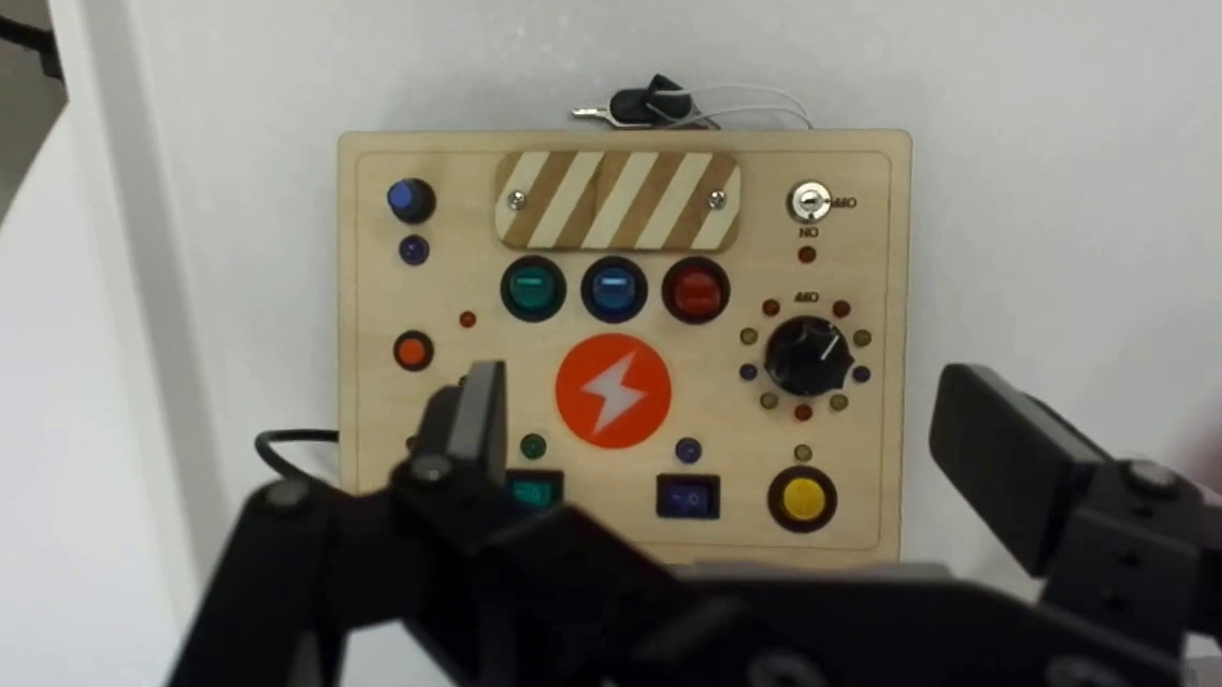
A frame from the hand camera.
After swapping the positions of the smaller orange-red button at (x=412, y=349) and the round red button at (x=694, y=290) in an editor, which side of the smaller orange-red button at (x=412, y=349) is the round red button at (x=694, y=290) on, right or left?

Left.

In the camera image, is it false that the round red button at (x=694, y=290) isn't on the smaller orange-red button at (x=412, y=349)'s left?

No.

